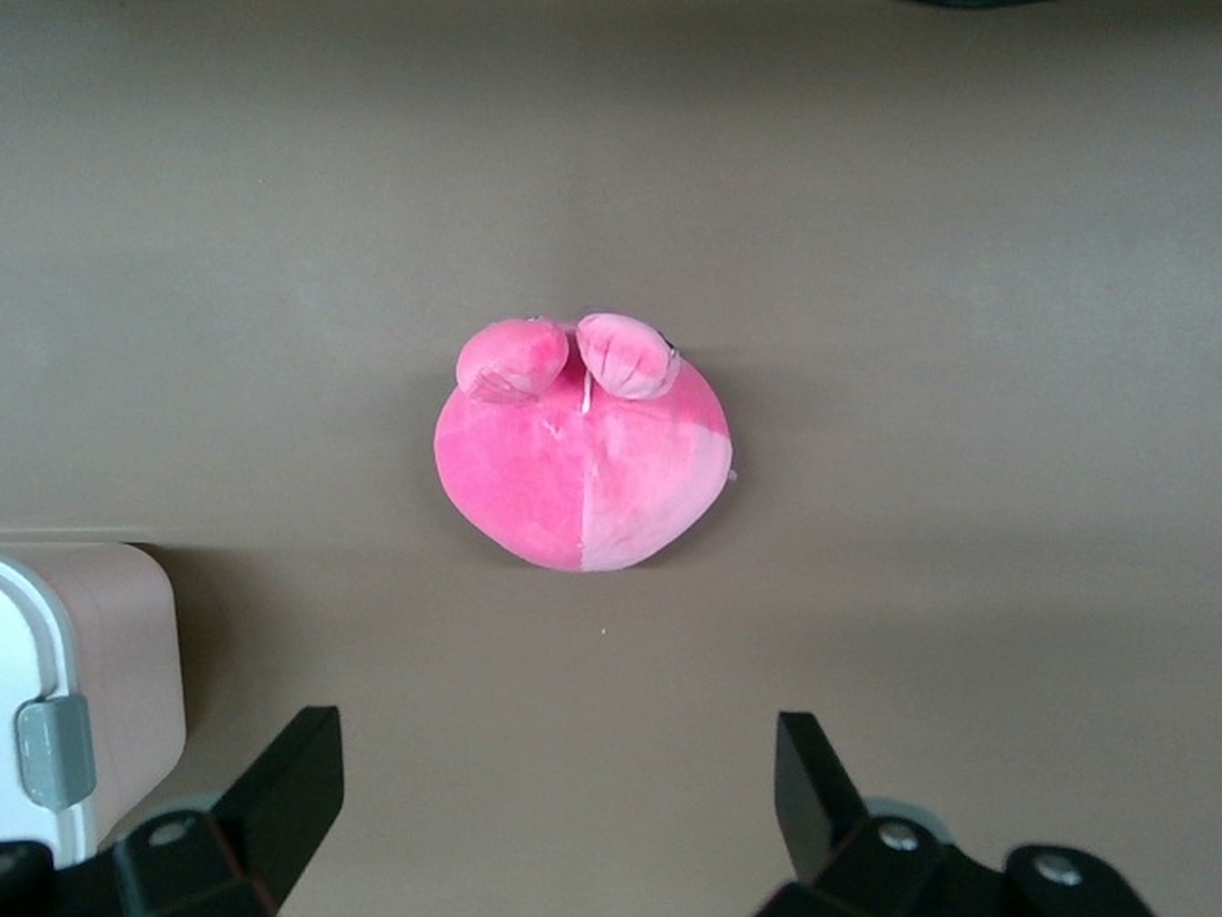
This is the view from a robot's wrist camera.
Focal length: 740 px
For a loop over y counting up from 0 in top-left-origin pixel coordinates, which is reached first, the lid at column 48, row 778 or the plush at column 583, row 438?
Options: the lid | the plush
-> the plush
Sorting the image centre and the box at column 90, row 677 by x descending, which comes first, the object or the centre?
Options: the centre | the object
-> the centre
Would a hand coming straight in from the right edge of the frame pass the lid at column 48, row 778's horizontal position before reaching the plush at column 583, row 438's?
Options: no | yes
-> no
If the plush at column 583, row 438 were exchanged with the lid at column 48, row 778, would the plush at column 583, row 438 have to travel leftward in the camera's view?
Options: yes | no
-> yes
